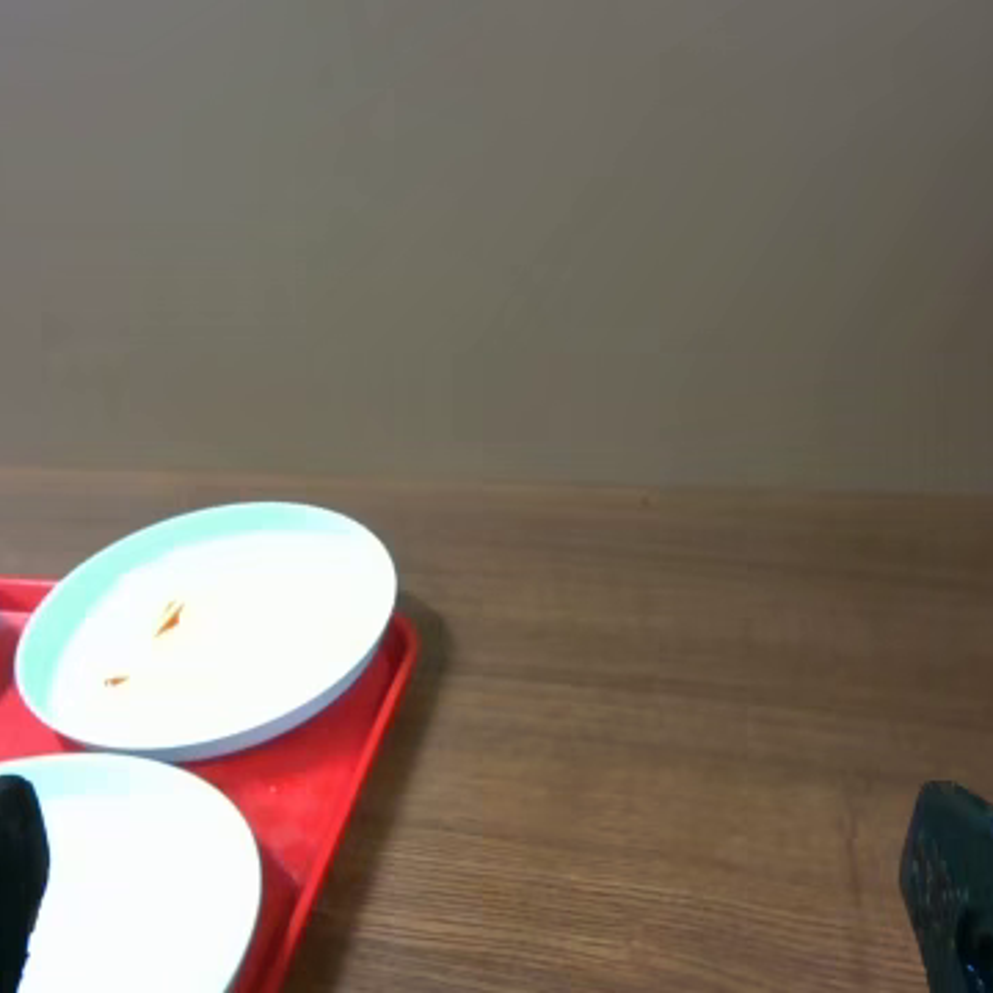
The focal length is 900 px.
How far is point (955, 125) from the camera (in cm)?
49.5
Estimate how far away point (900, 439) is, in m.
0.576
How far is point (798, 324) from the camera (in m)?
0.557
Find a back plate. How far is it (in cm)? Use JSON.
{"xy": [208, 627], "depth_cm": 45.2}
